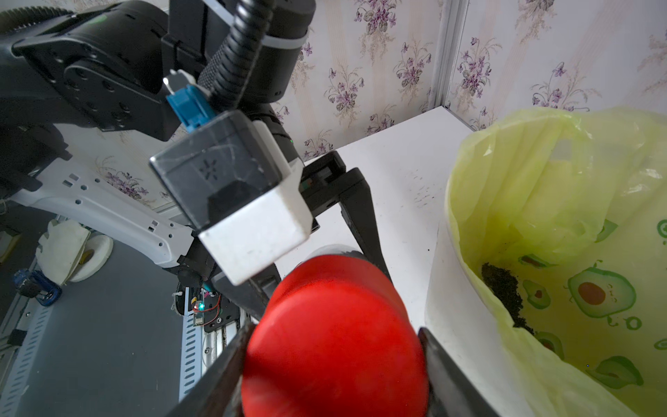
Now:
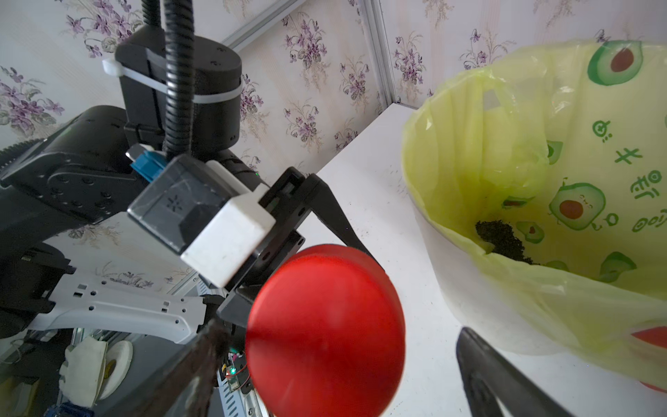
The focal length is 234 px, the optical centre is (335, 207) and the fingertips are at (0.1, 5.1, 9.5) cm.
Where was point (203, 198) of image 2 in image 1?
[247, 175]
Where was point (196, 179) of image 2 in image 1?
[245, 149]
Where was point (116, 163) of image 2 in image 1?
[144, 78]
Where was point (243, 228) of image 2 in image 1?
[282, 226]
